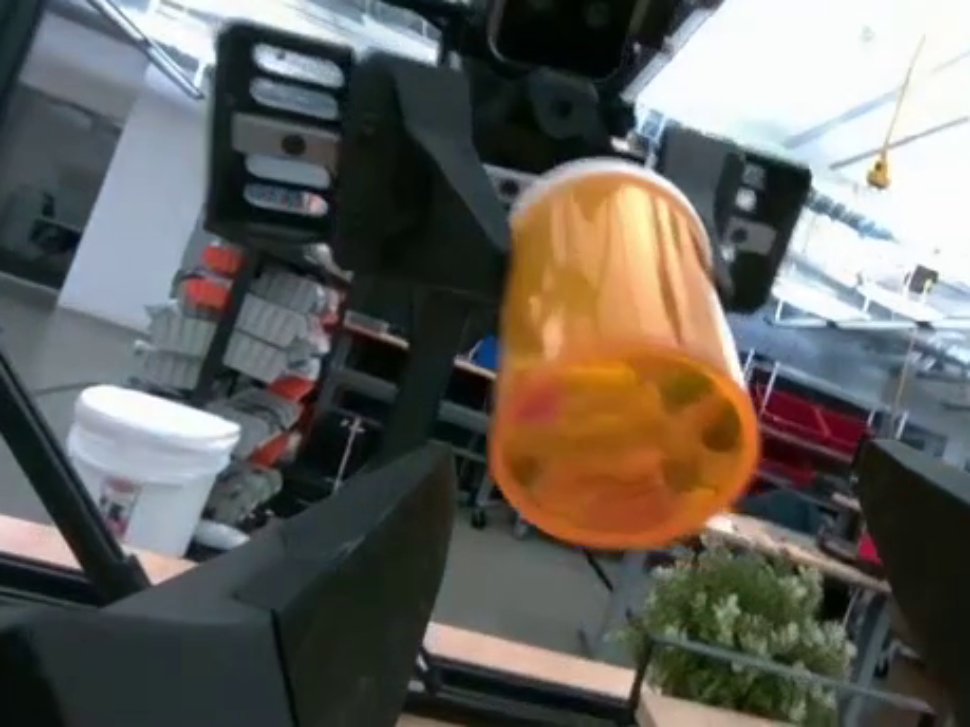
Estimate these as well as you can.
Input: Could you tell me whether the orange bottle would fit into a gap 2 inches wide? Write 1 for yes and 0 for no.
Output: 1
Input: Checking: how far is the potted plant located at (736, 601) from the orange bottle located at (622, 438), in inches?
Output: 18.4
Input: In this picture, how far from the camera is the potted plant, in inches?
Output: 20.5
